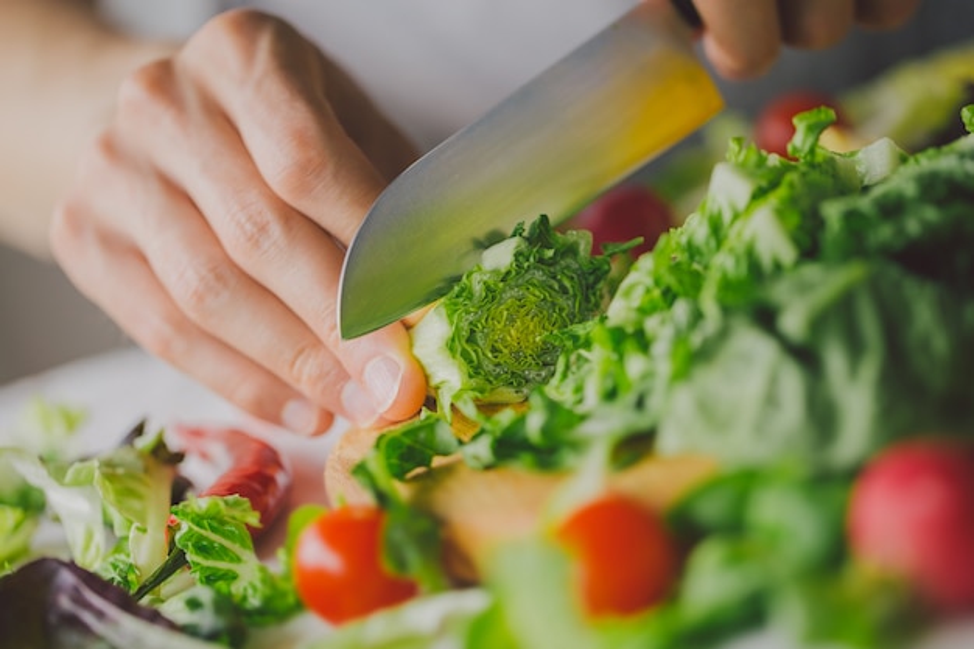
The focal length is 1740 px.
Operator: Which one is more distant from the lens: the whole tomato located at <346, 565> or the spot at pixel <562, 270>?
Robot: The spot at pixel <562, 270>.
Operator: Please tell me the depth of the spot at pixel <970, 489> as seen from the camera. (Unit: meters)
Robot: 0.354 m.
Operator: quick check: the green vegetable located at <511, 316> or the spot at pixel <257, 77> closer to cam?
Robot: The green vegetable located at <511, 316>.
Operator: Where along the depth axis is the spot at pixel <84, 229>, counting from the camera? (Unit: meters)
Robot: 0.625 m.
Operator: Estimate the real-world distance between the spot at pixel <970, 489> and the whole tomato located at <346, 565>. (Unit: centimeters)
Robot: 14.6 cm.
